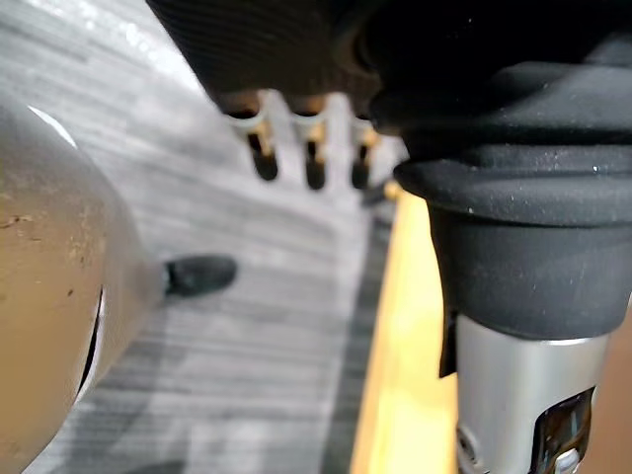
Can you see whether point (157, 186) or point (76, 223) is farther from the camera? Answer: point (157, 186)
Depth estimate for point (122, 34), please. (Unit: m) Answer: 0.476
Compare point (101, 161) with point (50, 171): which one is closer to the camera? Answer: point (50, 171)
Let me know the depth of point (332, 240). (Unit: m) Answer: 0.608
